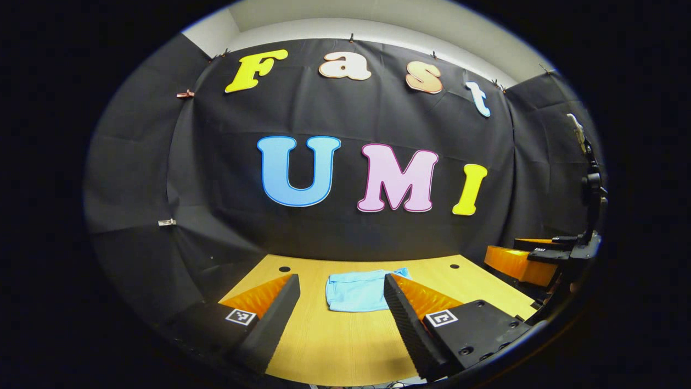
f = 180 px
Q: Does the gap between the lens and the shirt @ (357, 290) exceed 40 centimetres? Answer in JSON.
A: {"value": true}
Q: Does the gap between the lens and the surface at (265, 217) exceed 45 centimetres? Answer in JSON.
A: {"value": true}
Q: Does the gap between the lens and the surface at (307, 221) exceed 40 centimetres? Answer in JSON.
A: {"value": true}
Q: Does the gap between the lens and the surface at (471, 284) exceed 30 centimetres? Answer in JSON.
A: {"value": true}
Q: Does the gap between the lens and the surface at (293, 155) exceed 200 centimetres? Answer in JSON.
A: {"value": false}
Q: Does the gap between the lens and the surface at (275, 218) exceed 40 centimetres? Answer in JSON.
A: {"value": true}
